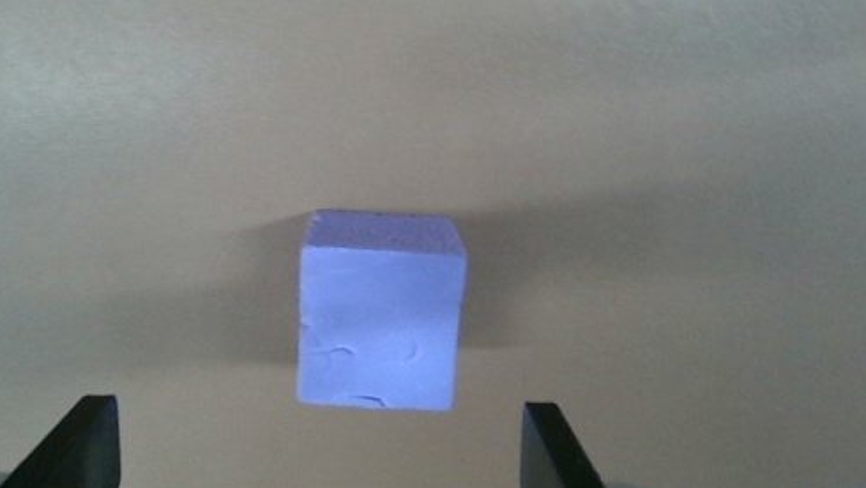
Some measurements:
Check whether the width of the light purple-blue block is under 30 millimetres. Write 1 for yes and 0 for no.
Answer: 0
